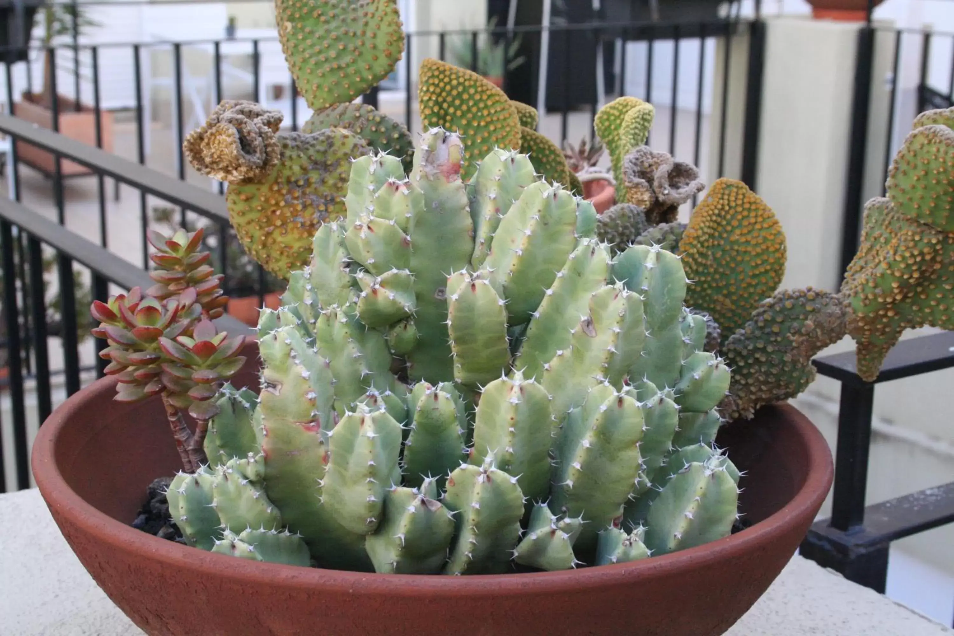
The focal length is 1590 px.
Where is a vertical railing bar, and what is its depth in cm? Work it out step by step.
Position in the image: (140, 153)
Edges: (136, 44), (146, 269)
Size in the image = sqrt((146 - 136)**2 + (269 - 44)**2) = 225 px
Physical size ~ 53.9 cm
Distance from the camera = focal length * physical size / size in the image = 1590 * 53.9 / 225 = 380.9 cm
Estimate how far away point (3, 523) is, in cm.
194.7
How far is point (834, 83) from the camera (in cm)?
360.6
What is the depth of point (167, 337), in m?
1.573
